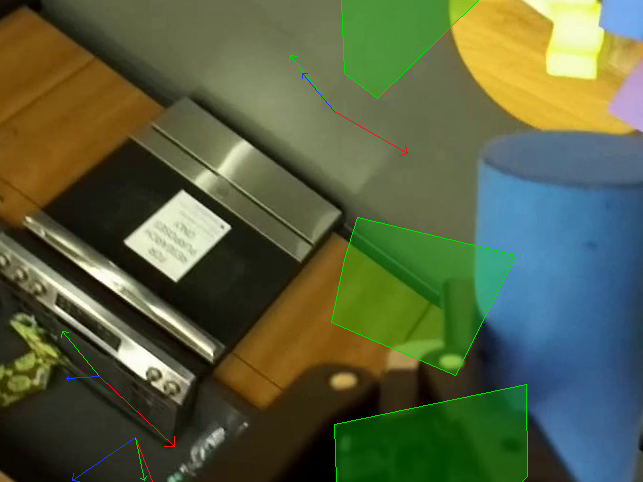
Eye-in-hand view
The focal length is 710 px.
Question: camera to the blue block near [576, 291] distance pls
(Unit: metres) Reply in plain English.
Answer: The estimated depth of the blue block near [576, 291] from the camera is 0.12 metres.

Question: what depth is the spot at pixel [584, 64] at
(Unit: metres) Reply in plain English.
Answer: In camera coordinates, the spot at pixel [584, 64] has a depth of 0.48 metres.

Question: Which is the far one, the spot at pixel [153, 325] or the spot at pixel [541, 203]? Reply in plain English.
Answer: In this photo, of the spot at pixel [153, 325] and the spot at pixel [541, 203], the more distant one is the spot at pixel [153, 325].

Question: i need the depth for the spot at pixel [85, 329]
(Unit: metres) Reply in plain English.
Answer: The spot at pixel [85, 329] appears at a camera distance of 2.64 metres.

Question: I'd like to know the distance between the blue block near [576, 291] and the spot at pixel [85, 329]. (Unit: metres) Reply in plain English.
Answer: Taking depth into account, the blue block near [576, 291] and the spot at pixel [85, 329] are 2.68 metres apart.

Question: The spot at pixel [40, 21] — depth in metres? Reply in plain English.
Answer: The depth of the spot at pixel [40, 21] is 2.91 metres.

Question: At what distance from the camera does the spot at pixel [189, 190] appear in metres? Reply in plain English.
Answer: The distance between the lens and the spot at pixel [189, 190] is 2.75 metres.

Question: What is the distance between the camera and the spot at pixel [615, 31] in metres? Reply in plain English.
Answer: The distance from the camera to the spot at pixel [615, 31] comes out to 0.45 metres.

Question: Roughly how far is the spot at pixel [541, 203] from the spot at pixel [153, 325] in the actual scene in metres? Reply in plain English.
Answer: The straight-line distance between the spot at pixel [541, 203] and the spot at pixel [153, 325] is 2.50 metres.

